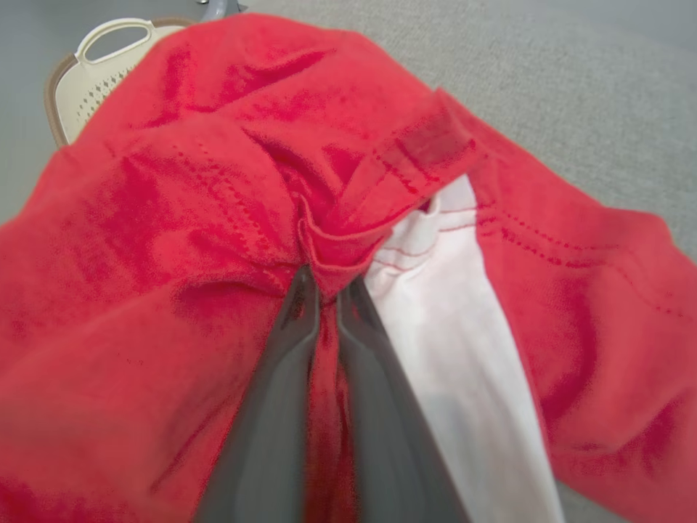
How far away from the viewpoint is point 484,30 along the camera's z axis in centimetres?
17.3

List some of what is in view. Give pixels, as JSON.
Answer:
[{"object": "cream perforated plastic basket", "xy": [97, 65]}]

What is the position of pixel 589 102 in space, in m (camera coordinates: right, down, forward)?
(0.101, -0.067, 0.146)

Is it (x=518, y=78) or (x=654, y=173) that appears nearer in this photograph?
(x=654, y=173)

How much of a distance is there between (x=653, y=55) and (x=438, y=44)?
0.102 metres

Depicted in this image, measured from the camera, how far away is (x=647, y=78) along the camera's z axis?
154 millimetres

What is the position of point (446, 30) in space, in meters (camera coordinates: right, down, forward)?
(0.050, -0.116, 0.174)

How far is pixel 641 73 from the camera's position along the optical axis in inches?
6.12

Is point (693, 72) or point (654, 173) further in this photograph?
point (693, 72)

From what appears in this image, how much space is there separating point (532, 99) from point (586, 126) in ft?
0.078

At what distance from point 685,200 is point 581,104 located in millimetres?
54

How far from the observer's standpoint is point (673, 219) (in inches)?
4.70

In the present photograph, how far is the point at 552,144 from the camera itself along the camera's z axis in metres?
0.136

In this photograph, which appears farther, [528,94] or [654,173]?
[528,94]

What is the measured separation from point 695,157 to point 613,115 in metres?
0.033

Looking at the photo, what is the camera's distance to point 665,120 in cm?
14.1

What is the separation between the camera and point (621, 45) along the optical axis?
0.544 feet

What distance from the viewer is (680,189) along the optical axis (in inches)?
4.92
